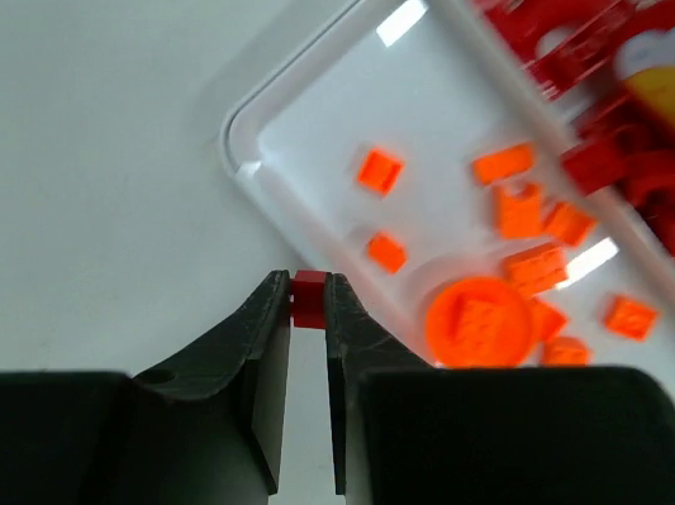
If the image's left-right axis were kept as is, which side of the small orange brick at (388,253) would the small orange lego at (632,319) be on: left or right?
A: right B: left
A

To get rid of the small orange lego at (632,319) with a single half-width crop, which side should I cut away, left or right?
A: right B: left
A

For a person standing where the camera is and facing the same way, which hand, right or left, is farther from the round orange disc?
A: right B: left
B

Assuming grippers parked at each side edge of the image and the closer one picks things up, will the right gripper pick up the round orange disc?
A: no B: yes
B

